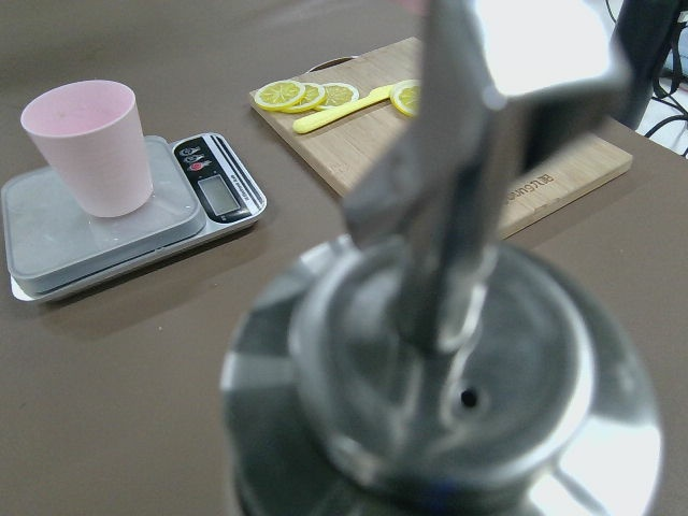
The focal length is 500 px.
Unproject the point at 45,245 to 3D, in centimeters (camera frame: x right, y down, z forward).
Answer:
(-22.7, -0.8, 37.7)

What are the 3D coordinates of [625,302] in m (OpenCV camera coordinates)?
(0.204, 0.034, 0.361)

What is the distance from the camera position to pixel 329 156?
1.560ft

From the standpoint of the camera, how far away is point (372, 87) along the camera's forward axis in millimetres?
559

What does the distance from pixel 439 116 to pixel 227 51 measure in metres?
0.684

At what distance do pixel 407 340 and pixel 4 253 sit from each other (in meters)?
0.438

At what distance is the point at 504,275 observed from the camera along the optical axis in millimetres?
135

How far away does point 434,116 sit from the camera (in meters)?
0.079

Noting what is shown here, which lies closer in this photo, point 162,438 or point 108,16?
point 162,438

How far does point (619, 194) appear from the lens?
0.442 meters

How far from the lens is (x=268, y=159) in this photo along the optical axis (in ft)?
1.655

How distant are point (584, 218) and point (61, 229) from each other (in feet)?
1.398

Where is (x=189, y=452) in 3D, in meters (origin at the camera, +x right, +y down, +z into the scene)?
(-0.094, 0.118, 0.300)

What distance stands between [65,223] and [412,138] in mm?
385

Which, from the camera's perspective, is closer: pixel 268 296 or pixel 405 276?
pixel 405 276

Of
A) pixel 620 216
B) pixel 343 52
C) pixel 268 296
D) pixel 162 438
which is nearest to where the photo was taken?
pixel 268 296

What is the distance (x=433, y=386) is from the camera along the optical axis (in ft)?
0.370

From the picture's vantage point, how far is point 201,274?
15.75 inches

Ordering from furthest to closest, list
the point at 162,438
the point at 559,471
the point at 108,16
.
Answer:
1. the point at 108,16
2. the point at 162,438
3. the point at 559,471

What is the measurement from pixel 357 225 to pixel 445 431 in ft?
0.174

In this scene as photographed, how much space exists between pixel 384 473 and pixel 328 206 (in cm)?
36.1

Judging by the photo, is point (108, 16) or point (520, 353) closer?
point (520, 353)

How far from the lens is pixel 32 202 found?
412 mm
